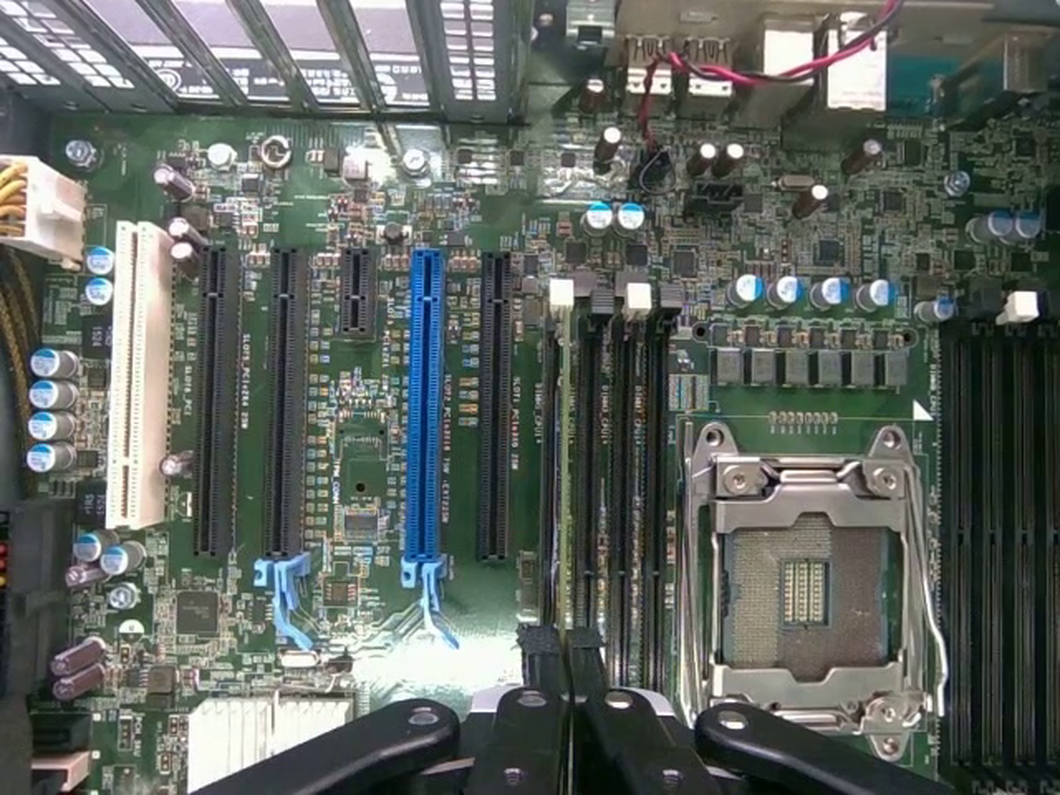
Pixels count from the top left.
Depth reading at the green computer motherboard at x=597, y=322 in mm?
Roughly 185 millimeters.
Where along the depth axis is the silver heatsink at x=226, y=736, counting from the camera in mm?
The camera is 182 millimeters from the silver heatsink at x=226, y=736.
